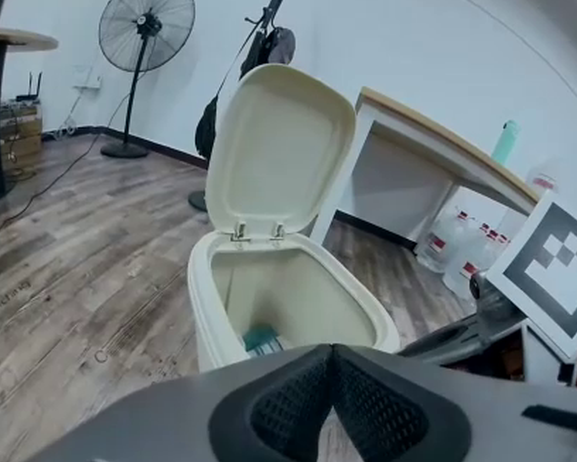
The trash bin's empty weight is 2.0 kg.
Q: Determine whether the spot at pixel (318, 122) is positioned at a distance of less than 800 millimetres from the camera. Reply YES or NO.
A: YES
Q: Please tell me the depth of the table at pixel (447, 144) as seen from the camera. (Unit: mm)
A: approx. 608 millimetres
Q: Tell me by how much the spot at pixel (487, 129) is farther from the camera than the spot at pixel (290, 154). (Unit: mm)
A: approx. 1034 millimetres
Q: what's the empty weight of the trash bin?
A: 2.0 kg
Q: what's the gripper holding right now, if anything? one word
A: Nothing
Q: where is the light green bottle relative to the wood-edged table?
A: The light green bottle is on top of the table.
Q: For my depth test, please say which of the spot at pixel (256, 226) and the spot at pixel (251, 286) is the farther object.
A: the spot at pixel (251, 286)
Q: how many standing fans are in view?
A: There is one standing fan.
